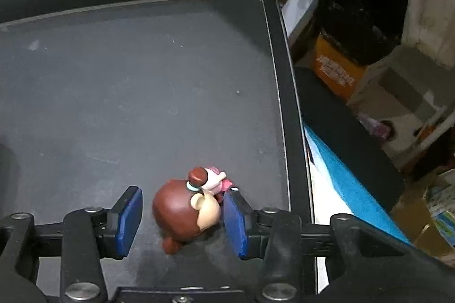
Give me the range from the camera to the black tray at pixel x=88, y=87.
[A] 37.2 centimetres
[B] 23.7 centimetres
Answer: B
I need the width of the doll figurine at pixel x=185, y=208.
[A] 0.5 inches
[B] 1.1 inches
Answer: B
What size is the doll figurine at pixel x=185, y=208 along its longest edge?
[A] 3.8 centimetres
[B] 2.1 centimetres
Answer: A
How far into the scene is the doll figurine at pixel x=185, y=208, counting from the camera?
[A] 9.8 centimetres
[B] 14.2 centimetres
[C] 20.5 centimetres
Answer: B
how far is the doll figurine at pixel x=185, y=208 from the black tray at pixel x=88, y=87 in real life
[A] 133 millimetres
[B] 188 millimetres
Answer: A
